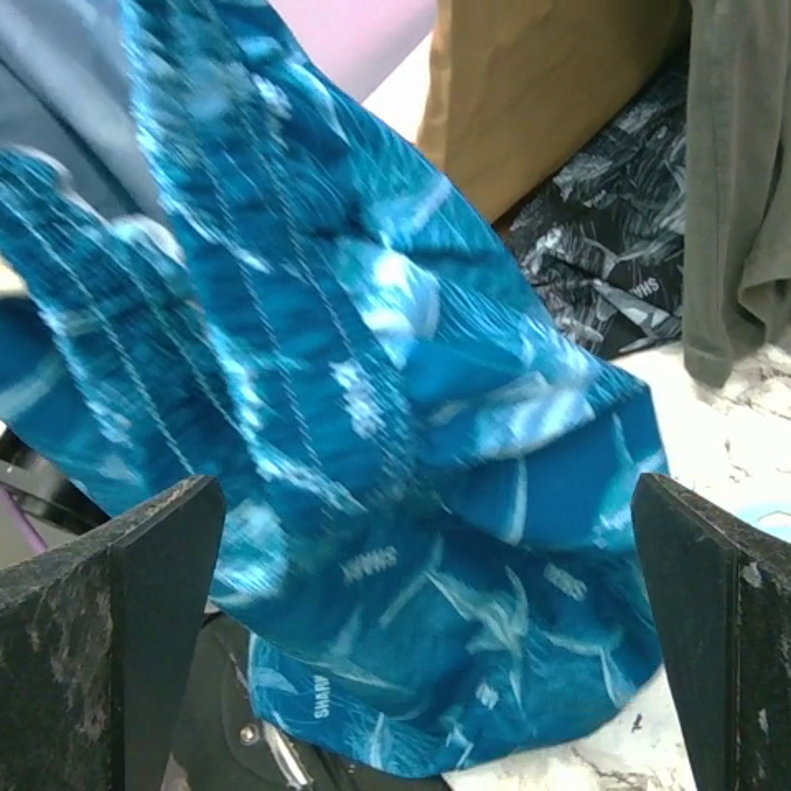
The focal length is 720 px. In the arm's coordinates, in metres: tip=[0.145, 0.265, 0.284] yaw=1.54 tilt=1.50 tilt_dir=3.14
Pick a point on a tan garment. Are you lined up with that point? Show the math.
Tan garment: at (541, 61)
Where the gripper would land if it went straight down: (646, 732)
Error right in the image ≈ 0.020 m (measured parallel to the ground, though from here the point appears left of the landing spot)
Error up in the image ≈ 0.319 m
Image right, in the arm's axes = (cos(yaw), sin(yaw)) = (cos(1.54), sin(1.54)) = (0.031, 1.000)
Image up, in the arm's axes = (-sin(yaw), cos(yaw)) = (-1.000, 0.031)
Move = error right * image right + error up * image up = 0.020 * (0.031, 1.000) + 0.319 * (-1.000, 0.031) = (-0.318, 0.030) m
Target = tip + move = (0.145, 0.265) + (-0.318, 0.030) = (-0.173, 0.295) m
Distance to move = sqrt((-0.318)^2 + 0.030^2) = 0.319 m
Lined up (within 0.02 m)? 0.319 >= 0.02, so no
